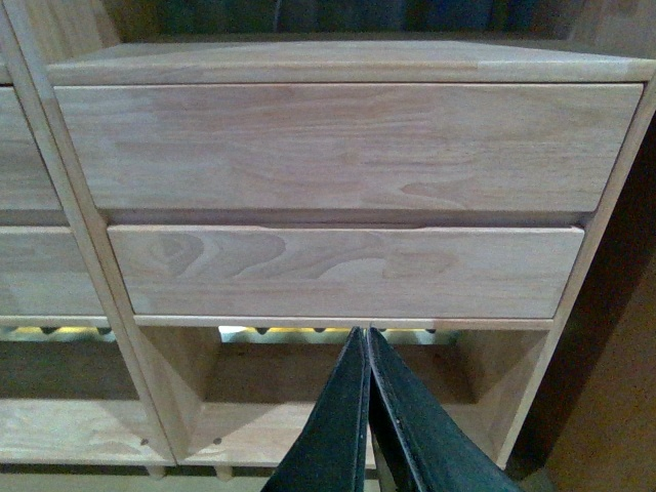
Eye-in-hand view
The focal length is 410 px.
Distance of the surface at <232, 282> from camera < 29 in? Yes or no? Yes.
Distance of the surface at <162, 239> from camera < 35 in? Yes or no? Yes.
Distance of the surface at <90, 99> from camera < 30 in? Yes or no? Yes.
